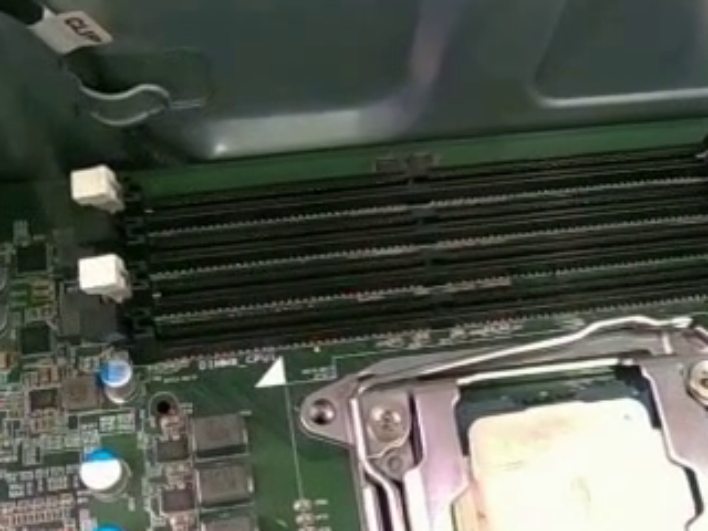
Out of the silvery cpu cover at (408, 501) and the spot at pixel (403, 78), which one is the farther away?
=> spot at pixel (403, 78)
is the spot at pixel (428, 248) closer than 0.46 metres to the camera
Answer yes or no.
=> yes
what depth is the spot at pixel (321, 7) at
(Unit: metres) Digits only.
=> 0.174
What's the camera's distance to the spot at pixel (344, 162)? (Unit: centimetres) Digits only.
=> 20.7
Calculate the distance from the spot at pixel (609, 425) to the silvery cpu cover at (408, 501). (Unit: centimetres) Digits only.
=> 4.4
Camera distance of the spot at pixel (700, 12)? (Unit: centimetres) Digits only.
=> 19.0
